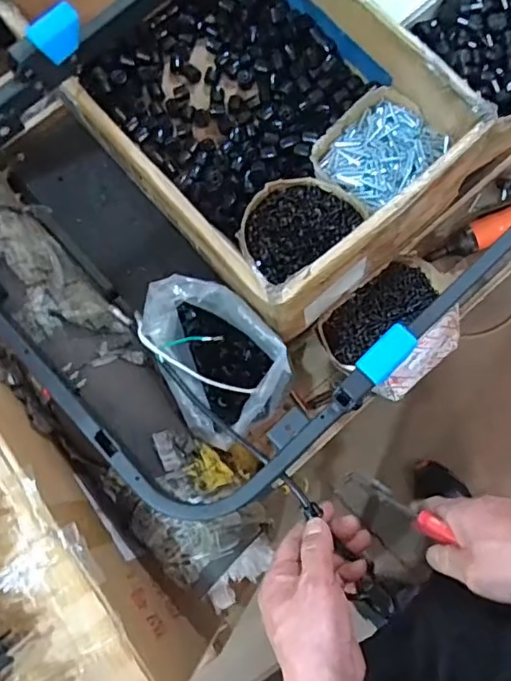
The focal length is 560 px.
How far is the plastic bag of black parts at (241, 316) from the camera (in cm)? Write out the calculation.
Edge pixels: (160, 279), (246, 436)
True size ≈ 20.6 cm
Size in pixels = √((246 - 160)² + (436 - 279)²) = 179 px
Distance = focal length · true size / size in pixels = 560 · 20.6 / 179 = 64.4 cm
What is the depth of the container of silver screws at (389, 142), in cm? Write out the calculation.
Edge pixels: (416, 108), (343, 189)
True size ≈ 14.6 cm
Size in pixels = √((416 - 343)² + (189 - 108)²) = 109 px
Distance = focal length · true size / size in pixels = 560 · 14.6 / 109 = 75.0 cm
